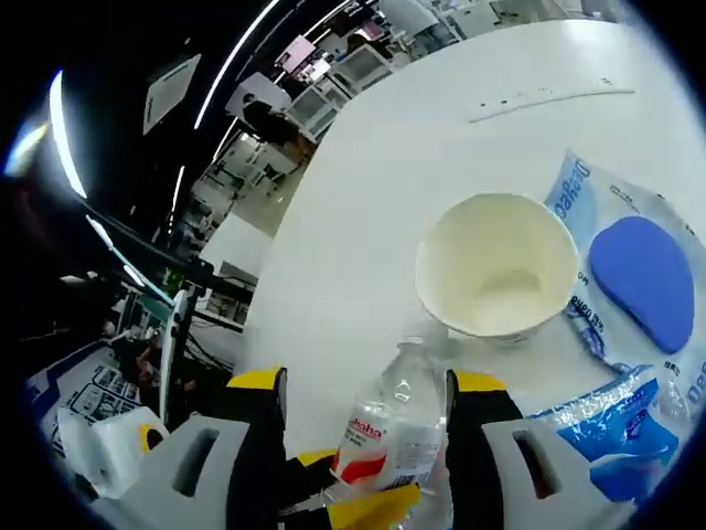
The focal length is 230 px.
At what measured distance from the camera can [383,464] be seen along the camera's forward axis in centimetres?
9.0

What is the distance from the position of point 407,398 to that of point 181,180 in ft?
17.641

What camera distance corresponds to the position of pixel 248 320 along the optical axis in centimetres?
41.9

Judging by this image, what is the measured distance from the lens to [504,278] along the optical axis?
14.4 centimetres

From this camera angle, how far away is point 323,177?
0.483 metres

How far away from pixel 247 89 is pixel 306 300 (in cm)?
538.6

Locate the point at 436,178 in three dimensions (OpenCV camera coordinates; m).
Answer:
(0.084, -0.106, 0.246)

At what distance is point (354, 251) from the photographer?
0.286 meters

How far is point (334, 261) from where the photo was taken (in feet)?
1.001

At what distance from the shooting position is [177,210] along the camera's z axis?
3569 mm

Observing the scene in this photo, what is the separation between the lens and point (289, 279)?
37.0 centimetres

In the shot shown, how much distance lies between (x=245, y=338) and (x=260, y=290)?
0.101m

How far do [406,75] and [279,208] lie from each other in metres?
3.096

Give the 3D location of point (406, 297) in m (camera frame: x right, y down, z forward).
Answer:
(0.038, 0.025, 0.205)

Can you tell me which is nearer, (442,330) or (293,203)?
(442,330)

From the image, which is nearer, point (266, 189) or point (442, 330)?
point (442, 330)

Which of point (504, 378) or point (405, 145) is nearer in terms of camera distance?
point (504, 378)
